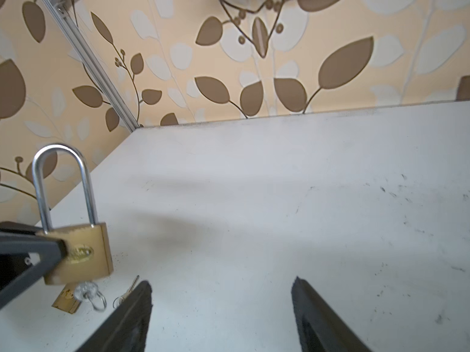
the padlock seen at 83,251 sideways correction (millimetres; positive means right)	-119
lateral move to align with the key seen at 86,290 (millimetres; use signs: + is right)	-123
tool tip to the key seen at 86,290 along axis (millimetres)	61
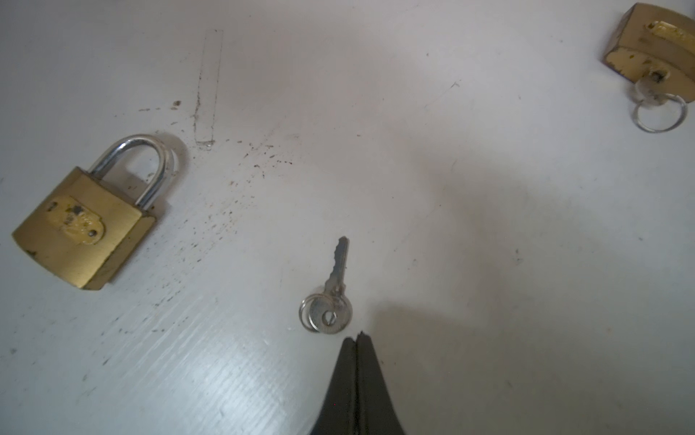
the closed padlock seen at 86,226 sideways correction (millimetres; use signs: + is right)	-126
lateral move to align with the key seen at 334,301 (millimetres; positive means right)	-9
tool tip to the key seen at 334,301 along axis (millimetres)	27
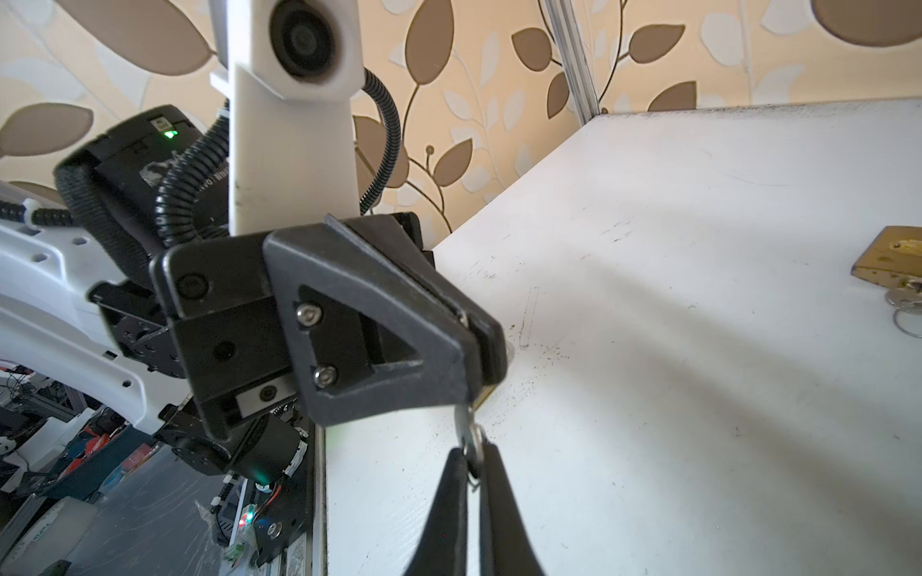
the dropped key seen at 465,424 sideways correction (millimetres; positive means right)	-1
